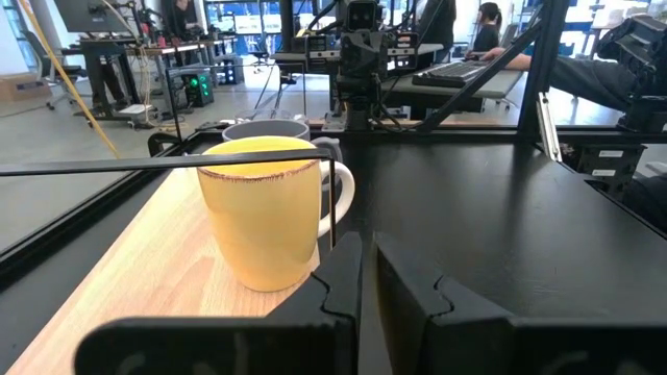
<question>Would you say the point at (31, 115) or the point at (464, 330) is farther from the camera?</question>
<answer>the point at (31, 115)</answer>
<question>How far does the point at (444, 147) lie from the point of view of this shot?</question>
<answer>0.69 m</answer>
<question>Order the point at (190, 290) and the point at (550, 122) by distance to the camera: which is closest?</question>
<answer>the point at (190, 290)</answer>
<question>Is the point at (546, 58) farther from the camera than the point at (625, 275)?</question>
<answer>yes</answer>
